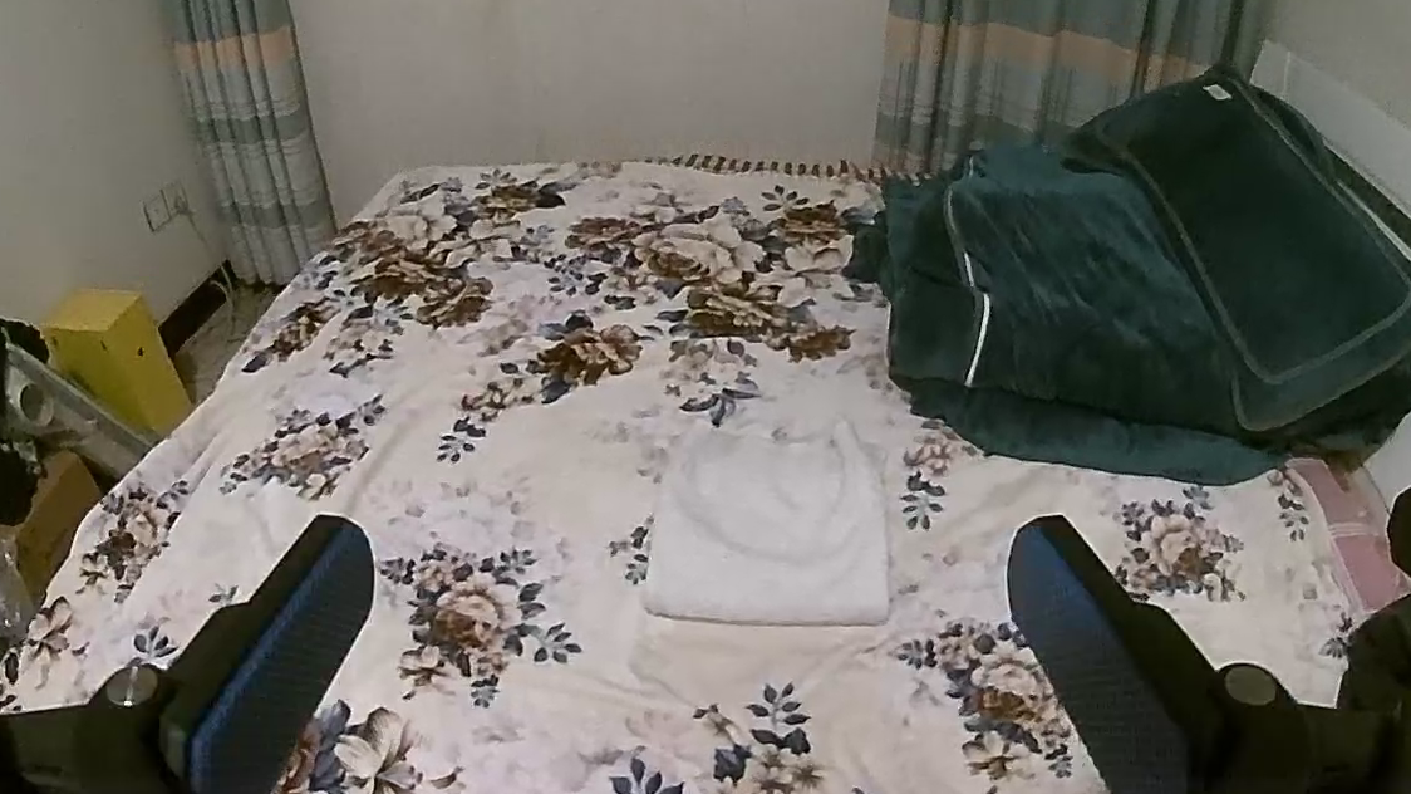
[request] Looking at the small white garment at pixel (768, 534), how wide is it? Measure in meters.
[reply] Somewhere near 0.26 m.
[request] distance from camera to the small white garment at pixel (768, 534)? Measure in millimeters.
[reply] About 816 mm.
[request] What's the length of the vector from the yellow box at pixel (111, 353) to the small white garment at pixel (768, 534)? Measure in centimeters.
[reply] My estimate is 152 cm.
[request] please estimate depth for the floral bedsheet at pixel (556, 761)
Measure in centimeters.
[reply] The camera is 58 cm from the floral bedsheet at pixel (556, 761).
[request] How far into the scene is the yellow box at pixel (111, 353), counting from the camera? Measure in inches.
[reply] Roughly 55 in from the viewpoint.
